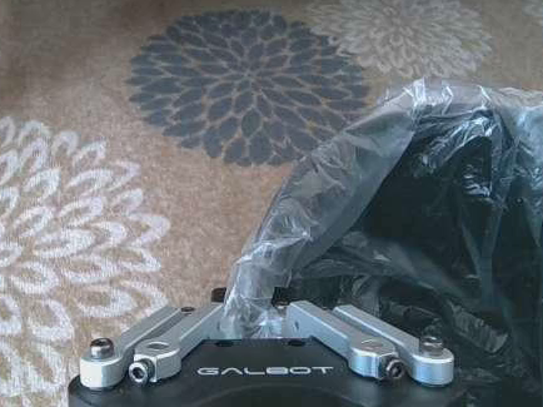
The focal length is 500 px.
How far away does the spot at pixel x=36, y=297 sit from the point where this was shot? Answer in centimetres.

About 50.4 centimetres from the camera.

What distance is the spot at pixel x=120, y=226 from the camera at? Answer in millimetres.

Estimated at 571 millimetres.

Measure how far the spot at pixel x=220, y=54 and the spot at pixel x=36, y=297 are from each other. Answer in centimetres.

That's roughly 47.9 centimetres.

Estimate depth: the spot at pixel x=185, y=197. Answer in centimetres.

The depth is 61.1 centimetres.

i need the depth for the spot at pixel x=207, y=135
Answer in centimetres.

Roughly 67.9 centimetres from the viewpoint.

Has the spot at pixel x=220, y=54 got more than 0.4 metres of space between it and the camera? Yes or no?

Yes

